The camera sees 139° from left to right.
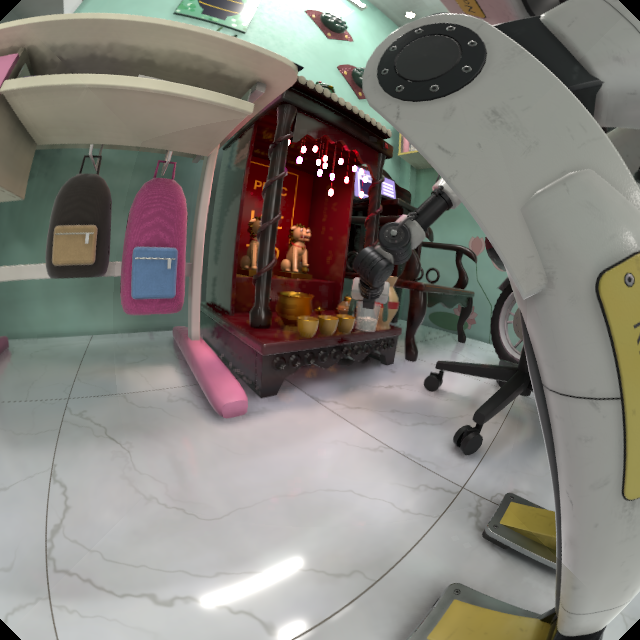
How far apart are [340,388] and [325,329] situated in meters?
0.174

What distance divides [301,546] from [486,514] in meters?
0.287

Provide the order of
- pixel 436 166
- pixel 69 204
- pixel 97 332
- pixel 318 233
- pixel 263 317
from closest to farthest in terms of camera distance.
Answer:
pixel 436 166 < pixel 69 204 < pixel 263 317 < pixel 97 332 < pixel 318 233

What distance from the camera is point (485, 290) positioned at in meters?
1.498

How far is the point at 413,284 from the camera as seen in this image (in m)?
0.981

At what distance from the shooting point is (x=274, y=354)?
61.3 cm

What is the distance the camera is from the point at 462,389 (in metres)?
0.767

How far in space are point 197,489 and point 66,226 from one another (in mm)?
568

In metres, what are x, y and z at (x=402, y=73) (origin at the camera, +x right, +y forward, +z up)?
(0.045, 0.093, 0.133)

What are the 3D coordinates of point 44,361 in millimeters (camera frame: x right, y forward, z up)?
(-882, 504, -133)

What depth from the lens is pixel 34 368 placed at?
44.7 cm

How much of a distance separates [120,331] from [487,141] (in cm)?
123.8

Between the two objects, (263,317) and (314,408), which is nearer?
(314,408)

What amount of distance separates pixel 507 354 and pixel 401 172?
1587 millimetres

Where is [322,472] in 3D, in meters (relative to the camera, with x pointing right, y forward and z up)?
(0.004, 0.389, -0.254)

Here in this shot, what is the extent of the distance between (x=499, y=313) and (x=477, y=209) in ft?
4.011

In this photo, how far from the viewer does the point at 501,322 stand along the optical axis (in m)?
1.013

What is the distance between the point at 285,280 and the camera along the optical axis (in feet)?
3.195

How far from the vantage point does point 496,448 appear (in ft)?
1.463

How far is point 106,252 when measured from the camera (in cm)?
44.0

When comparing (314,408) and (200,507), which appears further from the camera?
(314,408)

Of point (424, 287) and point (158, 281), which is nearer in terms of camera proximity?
point (158, 281)

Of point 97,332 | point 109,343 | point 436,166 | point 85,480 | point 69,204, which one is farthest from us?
point 97,332
